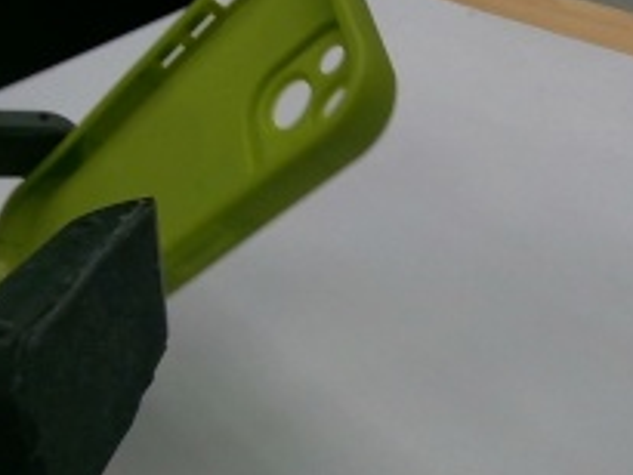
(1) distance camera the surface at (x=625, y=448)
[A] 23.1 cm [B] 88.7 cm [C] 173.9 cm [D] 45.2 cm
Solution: A
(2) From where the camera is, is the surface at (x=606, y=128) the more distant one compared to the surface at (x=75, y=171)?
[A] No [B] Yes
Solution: B
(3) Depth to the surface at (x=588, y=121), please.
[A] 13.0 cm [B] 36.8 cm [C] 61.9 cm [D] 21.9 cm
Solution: B
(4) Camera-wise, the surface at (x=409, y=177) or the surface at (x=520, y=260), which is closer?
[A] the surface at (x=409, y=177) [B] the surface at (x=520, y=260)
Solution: B
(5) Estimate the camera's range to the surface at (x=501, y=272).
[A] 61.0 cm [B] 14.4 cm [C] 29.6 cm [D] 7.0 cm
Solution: C
